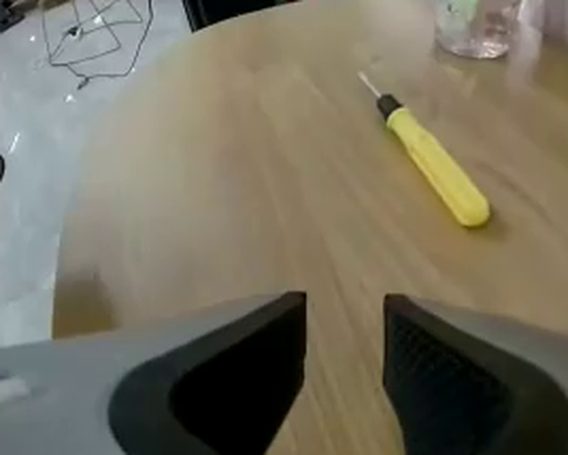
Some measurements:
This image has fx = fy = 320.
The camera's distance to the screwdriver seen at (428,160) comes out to 176 mm.
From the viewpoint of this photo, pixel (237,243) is 189 mm away.
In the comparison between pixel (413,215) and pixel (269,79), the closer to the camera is pixel (413,215).
